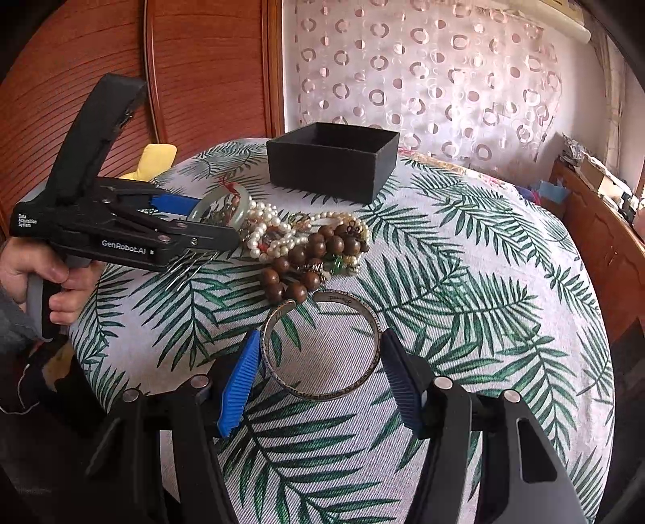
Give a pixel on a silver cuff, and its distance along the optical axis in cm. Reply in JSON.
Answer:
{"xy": [335, 397], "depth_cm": 10.6}

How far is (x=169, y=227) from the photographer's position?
0.126 meters

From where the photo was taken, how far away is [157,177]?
1.155 feet

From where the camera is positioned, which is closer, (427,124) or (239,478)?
(239,478)

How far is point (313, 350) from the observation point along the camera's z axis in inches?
5.36

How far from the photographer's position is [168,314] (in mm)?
153

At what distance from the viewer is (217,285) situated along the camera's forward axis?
173 mm

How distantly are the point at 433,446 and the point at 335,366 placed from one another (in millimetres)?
84

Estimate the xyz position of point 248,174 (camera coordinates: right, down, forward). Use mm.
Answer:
(-102, -136, 319)

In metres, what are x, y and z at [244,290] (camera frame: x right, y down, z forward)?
(-0.054, 0.013, 0.169)

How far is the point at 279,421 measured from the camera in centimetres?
10.7

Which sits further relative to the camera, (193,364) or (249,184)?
(249,184)

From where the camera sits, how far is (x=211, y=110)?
86.0 centimetres

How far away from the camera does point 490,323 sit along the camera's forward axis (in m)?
0.143

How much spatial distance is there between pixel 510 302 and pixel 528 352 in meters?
0.046

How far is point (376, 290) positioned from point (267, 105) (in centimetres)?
142.3

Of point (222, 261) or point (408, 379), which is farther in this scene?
point (222, 261)

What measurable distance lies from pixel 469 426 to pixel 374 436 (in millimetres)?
63
